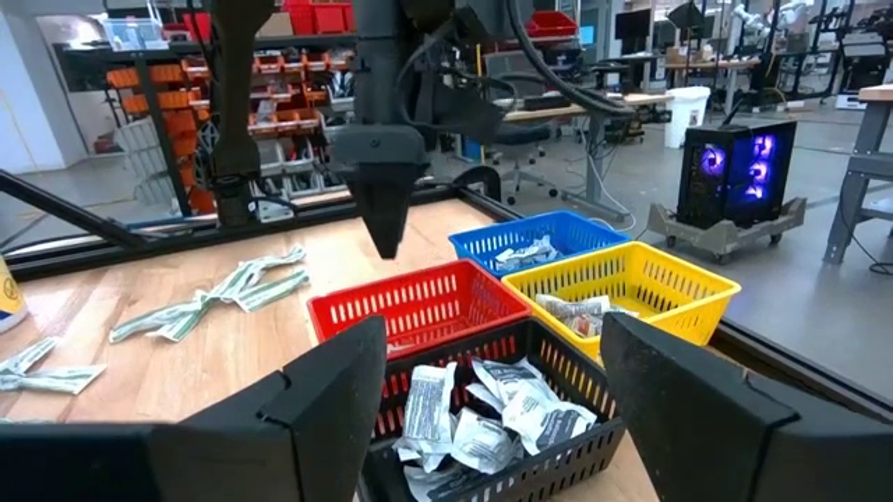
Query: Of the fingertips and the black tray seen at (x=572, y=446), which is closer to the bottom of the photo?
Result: The black tray seen at (x=572, y=446).
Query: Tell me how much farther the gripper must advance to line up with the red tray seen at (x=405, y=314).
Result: 27 cm.
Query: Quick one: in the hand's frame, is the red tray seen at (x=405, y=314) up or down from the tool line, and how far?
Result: 14 cm down.
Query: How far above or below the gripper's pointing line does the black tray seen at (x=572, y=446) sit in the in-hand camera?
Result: 12 cm down.
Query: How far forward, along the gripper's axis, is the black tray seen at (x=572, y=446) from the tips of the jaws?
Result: 9 cm.
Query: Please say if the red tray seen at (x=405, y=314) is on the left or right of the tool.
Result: Left.
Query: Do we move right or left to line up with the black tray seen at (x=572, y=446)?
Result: Right.
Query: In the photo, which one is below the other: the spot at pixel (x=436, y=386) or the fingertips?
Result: The spot at pixel (x=436, y=386).
